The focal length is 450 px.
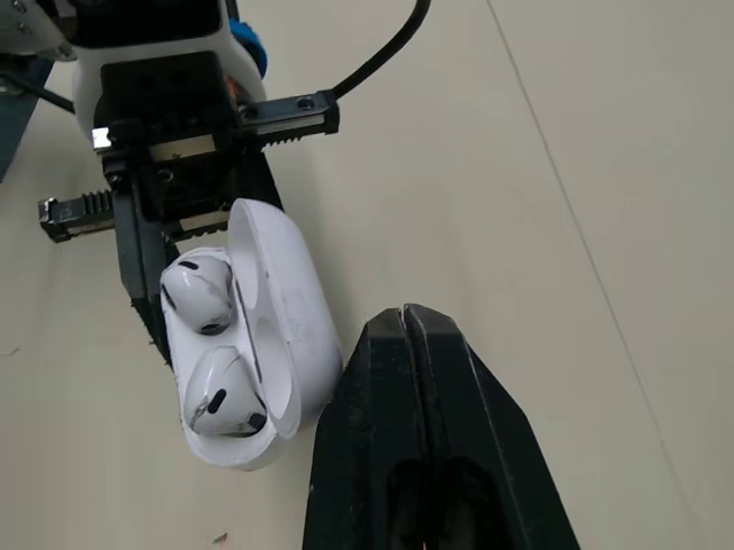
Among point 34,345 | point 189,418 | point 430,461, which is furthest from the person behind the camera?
point 34,345

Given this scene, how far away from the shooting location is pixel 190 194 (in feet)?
0.506

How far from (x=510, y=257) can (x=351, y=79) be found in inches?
6.39

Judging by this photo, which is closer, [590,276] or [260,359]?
[260,359]

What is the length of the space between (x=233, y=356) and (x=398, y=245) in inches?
7.88

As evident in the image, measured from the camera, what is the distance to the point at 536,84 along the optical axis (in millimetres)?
375

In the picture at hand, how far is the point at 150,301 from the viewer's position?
4.83 inches

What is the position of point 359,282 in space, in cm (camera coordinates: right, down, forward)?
(-0.6, 0.3, 27.3)

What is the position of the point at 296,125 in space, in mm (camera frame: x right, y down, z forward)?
(-25, -52, 152)

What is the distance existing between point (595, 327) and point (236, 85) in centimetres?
23.7

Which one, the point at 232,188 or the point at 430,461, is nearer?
the point at 430,461

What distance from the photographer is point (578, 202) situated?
12.44 inches

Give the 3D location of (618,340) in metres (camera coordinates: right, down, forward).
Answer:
(0.149, 0.038, 0.266)

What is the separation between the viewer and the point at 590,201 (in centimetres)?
31.7

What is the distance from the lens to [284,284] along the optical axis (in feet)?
0.282

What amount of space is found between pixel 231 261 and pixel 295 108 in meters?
0.067

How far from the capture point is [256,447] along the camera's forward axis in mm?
94

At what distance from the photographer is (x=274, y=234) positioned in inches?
3.69

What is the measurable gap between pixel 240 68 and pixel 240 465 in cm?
12.4

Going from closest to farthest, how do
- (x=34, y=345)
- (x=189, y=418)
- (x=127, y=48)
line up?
(x=189, y=418)
(x=127, y=48)
(x=34, y=345)

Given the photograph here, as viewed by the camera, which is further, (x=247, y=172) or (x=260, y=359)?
(x=247, y=172)

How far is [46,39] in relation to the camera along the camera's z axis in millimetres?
190

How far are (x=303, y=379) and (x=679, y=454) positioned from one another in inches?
9.76
